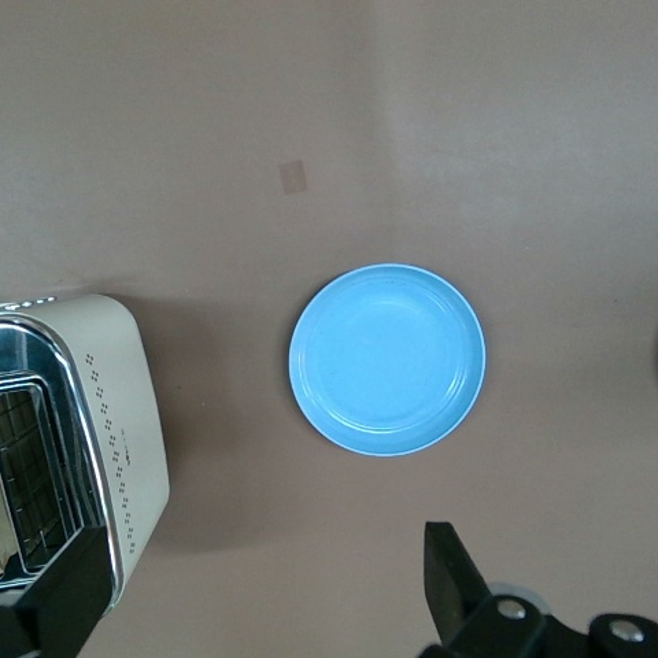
If I poke the toaster on its left side, will it slide toward the centre of the photo?
(A) no
(B) yes

(B)

If the gripper visits the toaster and then comes home, is the outward part of the trip rightward as seen from the wrist camera?
(A) no
(B) yes

(A)

